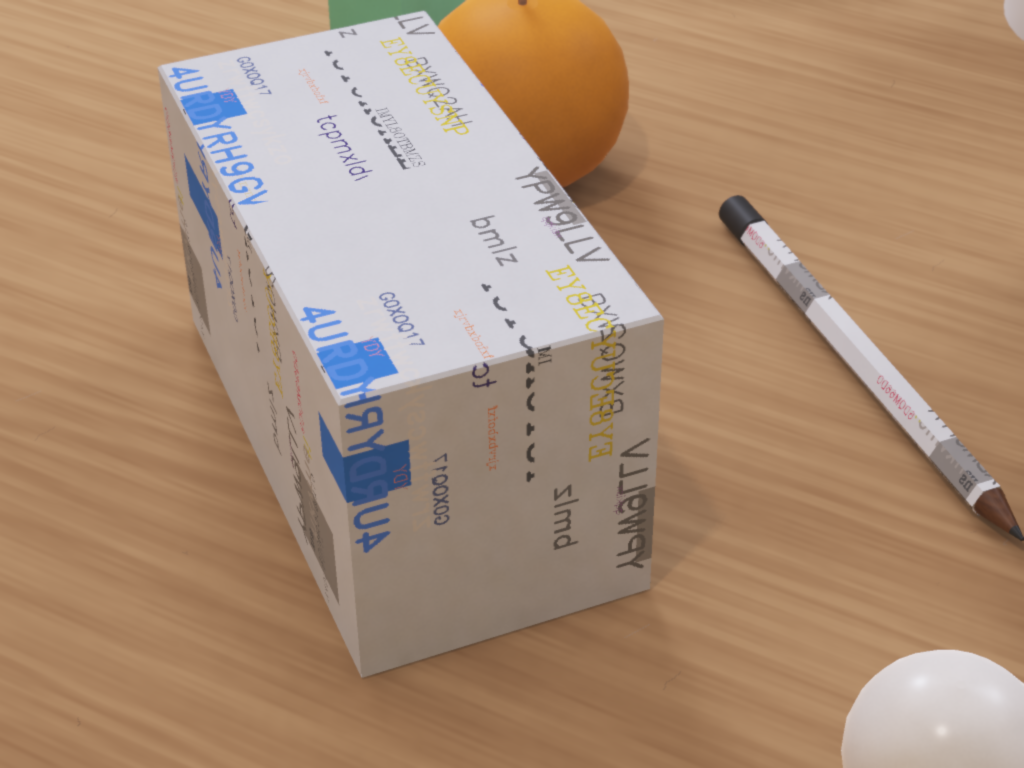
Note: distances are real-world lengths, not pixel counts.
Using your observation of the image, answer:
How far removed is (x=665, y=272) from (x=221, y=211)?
14.4cm

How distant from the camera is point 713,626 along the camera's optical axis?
0.43m

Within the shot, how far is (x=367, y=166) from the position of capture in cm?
43.1

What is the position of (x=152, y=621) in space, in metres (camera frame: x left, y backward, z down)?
(0.079, -0.433, 0.052)

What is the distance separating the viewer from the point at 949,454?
0.46 meters

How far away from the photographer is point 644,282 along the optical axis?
1.731 feet

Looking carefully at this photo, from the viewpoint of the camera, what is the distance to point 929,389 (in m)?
0.49

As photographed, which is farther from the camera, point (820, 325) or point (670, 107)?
point (670, 107)

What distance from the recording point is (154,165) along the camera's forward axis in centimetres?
57.4

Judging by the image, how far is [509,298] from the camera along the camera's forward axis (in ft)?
1.29

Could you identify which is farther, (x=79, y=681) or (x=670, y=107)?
(x=670, y=107)

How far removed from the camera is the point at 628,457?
41.0 cm

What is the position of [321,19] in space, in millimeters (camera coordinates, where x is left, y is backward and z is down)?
(62, -639, -119)

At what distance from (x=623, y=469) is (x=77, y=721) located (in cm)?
12.6

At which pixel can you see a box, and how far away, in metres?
(415,337), 0.384 metres

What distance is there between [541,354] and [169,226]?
7.86 inches

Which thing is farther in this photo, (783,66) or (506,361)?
(783,66)

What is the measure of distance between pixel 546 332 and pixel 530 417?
0.02m
